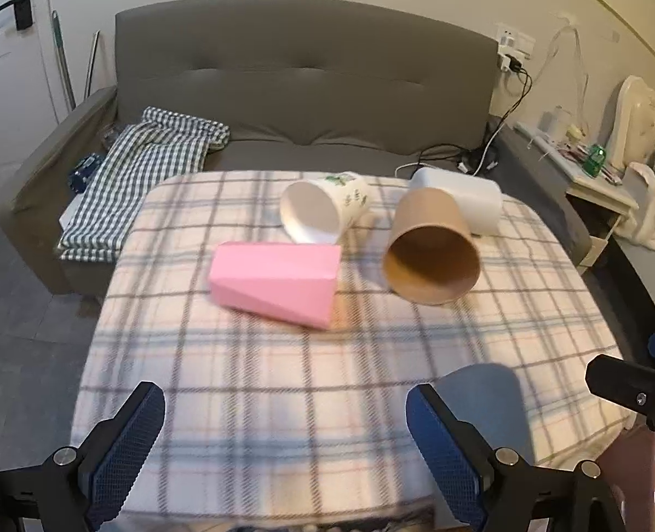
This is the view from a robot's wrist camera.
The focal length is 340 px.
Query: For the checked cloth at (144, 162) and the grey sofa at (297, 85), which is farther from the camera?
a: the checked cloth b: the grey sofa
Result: b
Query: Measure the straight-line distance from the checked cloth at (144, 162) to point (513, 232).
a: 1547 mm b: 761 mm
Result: b
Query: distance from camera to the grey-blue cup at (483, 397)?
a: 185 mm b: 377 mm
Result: a
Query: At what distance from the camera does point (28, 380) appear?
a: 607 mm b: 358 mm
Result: a
